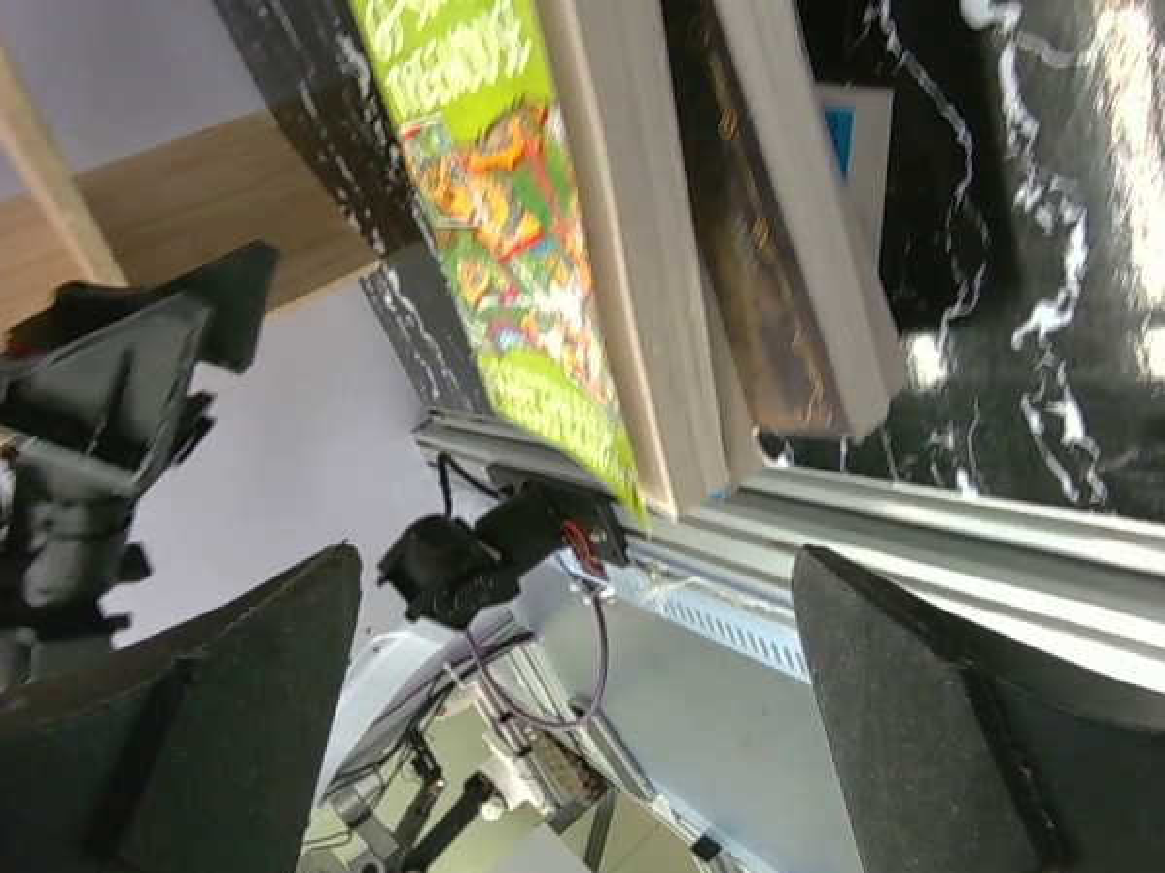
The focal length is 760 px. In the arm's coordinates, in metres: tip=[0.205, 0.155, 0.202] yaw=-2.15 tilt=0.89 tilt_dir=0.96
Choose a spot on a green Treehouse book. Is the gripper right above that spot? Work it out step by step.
Green Treehouse book: at (456, 51)
Where the gripper would land: (1062, 223)
Error right in the picture ≈ -0.143 m
Error up in the picture ≈ 0.037 m
Picture right, in the arm's axes = (cos(yaw), sin(yaw)) = (cos(-2.15), sin(-2.15)) = (-0.547, -0.837)
Picture up, in the arm's axes = (-sin(yaw), cos(yaw)) = (0.837, -0.547)
Move = error right × picture right + error up × picture up = -0.143 × (-0.547, -0.837) + 0.037 × (0.837, -0.547) = (0.109, 0.099) m
Target = tip + move = (0.205, 0.155) + (0.109, 0.099) = (0.314, 0.254) m
Distance to move = √(0.109² + 0.099²) = 0.147 m
Lined up (within 0.02 m)? 0.147 ≥ 0.02, so no
